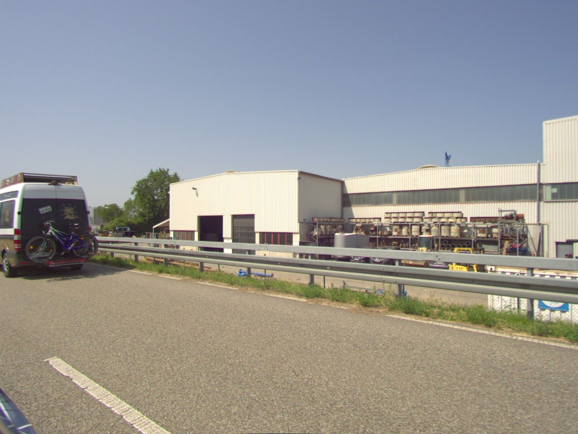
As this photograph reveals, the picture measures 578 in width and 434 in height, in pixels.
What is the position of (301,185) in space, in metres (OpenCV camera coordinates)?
(1.22, -2.96, 35.27)

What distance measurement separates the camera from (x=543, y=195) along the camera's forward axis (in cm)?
3088

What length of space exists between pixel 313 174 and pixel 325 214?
4.82m

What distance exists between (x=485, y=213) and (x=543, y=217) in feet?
13.9

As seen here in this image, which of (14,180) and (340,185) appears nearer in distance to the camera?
(14,180)

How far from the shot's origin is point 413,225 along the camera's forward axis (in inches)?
1406

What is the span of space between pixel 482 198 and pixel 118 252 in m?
33.1

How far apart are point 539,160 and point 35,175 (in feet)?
117

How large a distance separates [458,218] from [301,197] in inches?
574

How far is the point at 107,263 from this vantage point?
8.69 m

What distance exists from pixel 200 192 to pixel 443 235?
88.5 feet

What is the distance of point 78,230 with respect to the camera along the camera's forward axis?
8258 mm

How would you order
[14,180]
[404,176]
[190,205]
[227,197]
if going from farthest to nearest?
[190,205], [227,197], [404,176], [14,180]

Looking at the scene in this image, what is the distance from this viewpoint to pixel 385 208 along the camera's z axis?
1528 inches

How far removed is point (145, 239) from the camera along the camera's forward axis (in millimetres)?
12328

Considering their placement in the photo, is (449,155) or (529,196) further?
(449,155)

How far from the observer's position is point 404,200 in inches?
1486

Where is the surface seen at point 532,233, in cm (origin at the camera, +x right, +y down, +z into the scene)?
(2064, 139, 3105)

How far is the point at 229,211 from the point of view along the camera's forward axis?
40.0 m

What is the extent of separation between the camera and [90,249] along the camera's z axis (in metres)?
8.49

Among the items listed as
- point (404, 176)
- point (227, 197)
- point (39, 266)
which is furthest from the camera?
point (227, 197)

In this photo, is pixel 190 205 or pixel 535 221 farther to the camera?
pixel 190 205

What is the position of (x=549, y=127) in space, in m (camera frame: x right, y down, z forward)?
(21.82, -7.32, 30.69)
